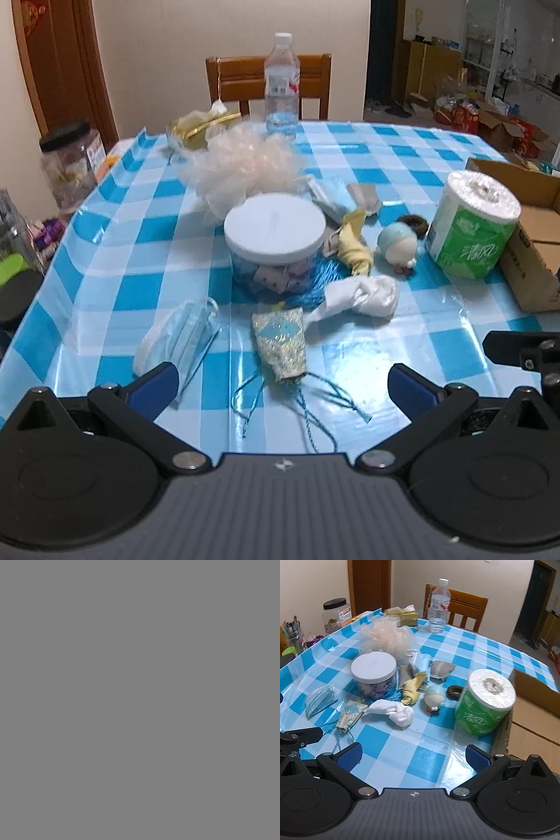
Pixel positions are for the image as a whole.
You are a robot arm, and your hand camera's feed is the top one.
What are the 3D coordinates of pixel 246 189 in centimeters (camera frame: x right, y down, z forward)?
(-3.5, -9.5, 33.1)

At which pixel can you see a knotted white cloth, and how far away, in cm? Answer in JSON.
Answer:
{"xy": [367, 298], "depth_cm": 30.0}

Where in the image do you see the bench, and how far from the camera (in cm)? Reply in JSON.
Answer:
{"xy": [85, 276], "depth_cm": 35.4}

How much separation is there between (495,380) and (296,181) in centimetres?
31.5

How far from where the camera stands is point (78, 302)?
32.4cm

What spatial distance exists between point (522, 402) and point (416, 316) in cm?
24.9

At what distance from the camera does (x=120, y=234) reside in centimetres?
41.5

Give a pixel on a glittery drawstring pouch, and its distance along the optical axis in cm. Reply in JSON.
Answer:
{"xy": [281, 347], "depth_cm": 26.5}

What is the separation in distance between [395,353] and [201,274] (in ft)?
0.739

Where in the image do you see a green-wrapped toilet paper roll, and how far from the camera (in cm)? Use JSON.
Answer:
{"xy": [471, 224], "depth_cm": 29.6}

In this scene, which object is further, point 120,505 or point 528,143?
point 528,143

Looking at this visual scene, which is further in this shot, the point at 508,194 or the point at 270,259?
the point at 508,194

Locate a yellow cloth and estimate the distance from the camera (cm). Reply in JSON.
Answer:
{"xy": [357, 248], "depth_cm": 34.4}

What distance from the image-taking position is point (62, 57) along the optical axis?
1.309 metres

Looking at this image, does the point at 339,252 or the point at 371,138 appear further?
the point at 371,138

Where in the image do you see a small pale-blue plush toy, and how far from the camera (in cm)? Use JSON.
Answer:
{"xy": [398, 246], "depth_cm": 33.6}

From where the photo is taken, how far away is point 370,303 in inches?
11.72

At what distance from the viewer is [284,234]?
0.963ft

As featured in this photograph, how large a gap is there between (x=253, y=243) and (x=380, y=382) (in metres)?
0.167

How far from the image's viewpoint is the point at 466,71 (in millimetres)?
2894

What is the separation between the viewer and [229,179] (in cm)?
32.6

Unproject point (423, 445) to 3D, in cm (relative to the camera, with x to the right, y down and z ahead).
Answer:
(3.3, 3.8, 6.1)

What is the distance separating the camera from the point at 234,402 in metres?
0.256
